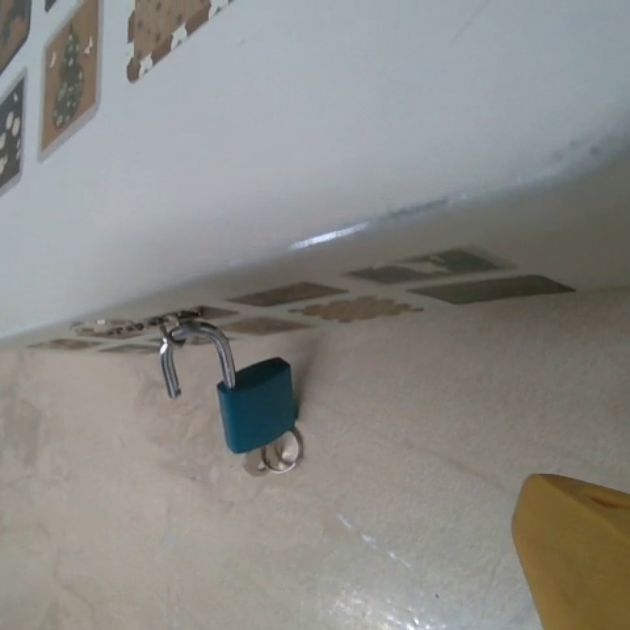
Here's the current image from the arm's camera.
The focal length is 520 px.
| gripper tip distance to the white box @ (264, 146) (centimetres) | 6.1 |
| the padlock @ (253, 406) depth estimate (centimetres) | 16.1 |
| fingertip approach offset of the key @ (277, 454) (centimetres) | 7.1 |
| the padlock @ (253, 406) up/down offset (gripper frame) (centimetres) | 2.6 down |
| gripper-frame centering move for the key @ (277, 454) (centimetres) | 0.9 to the right, 5.4 down |
